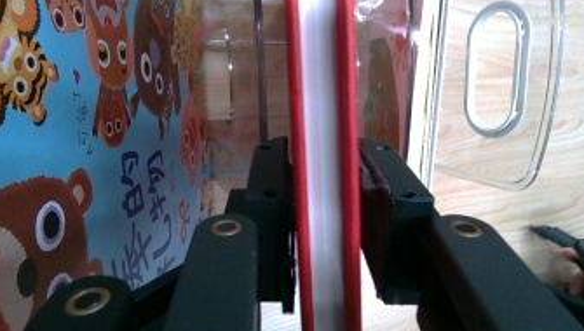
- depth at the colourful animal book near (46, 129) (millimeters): 86
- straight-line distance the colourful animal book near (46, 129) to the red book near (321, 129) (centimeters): 6.4
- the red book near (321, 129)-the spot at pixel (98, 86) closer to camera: red book near (321, 129)
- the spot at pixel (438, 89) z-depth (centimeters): 20.3
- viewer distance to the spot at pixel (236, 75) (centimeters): 28.6
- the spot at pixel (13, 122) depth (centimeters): 7.5
